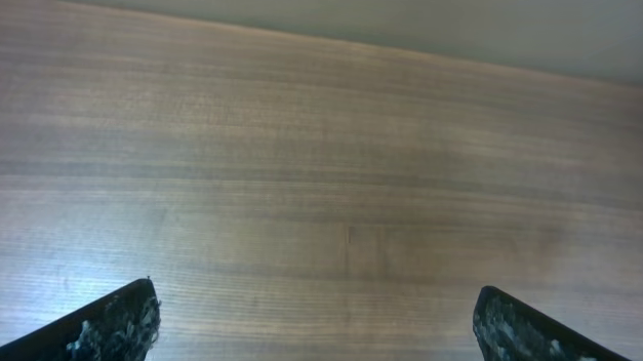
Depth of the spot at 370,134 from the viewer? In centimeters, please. 37.8 centimeters
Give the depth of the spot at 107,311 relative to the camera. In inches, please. 2.9 inches
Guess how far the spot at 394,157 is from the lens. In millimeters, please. 365 millimeters
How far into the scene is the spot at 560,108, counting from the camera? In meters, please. 0.461 meters
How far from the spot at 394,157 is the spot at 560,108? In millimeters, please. 282 millimeters
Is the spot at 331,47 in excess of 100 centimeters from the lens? no
